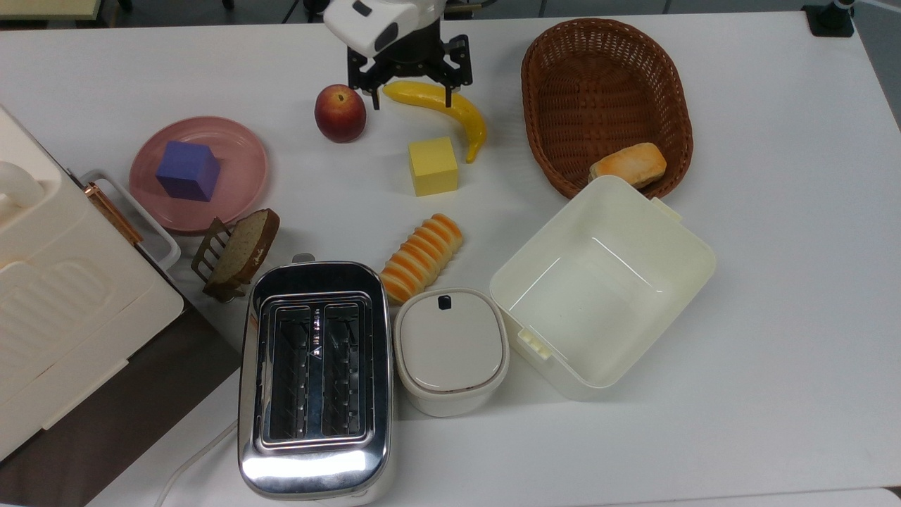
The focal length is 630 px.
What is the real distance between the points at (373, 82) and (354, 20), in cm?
15.0
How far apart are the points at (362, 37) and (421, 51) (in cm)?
9.6
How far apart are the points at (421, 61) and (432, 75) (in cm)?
2.6
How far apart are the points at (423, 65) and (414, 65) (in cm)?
1.6
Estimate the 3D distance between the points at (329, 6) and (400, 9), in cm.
7.2
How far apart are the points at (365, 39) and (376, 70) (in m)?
0.147
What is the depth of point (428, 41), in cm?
67.9
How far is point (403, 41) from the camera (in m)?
0.666
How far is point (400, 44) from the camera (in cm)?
66.9
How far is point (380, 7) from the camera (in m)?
0.607
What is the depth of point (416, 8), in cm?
61.4
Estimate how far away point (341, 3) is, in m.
0.616
